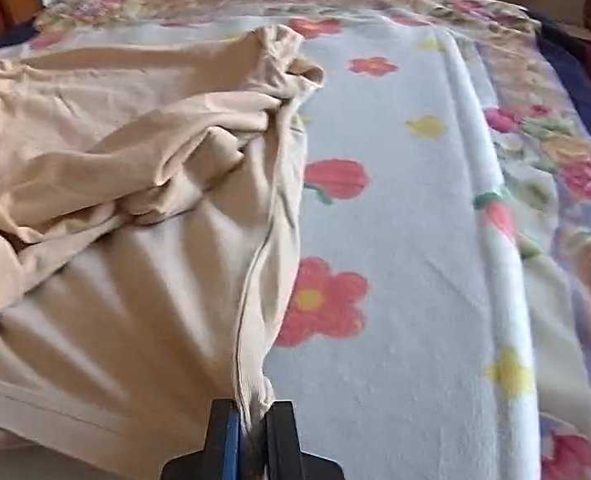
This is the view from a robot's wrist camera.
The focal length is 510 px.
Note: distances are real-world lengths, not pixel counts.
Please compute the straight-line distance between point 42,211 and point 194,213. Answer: approx 7.5 cm
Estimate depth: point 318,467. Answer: Roughly 9.4 cm from the viewpoint.
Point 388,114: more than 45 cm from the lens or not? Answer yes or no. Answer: No.
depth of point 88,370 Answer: Close to 17.3 cm.
